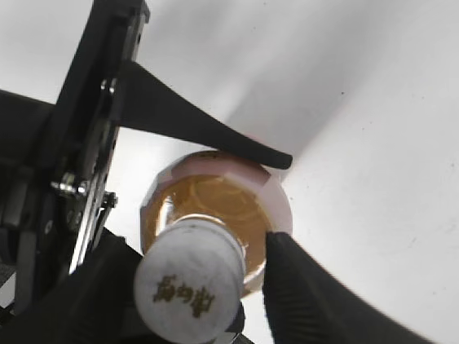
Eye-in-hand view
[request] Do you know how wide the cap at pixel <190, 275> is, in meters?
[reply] Around 0.028 meters, I'd say.
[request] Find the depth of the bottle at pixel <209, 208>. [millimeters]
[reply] Its depth is about 143 millimeters.
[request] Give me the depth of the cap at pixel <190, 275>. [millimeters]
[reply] 102 millimeters from the camera.
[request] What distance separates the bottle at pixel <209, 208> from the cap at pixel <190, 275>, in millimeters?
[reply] Straight line: 43 millimeters.
